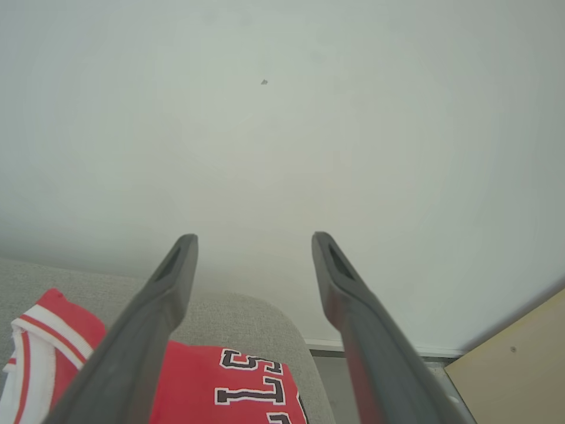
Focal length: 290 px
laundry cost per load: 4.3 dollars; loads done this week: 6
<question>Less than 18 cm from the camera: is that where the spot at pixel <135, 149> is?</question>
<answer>Nope.</answer>
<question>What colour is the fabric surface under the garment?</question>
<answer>The fabric surface is grey.</answer>
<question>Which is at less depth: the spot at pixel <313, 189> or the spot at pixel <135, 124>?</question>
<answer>spot at pixel <135, 124></answer>
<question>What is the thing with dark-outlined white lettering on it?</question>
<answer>It is a piece of clothing that looks like a sports jersey.</answer>
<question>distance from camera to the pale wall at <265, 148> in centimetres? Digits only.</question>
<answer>34.0</answer>
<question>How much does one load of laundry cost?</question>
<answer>4.3 dollars</answer>
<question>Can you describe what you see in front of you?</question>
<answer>I see my two gripper fingers in front of a plain pale wall, with a red garment with white lettering lying on a grey fabric surface and a beige panel at the lower right.</answer>
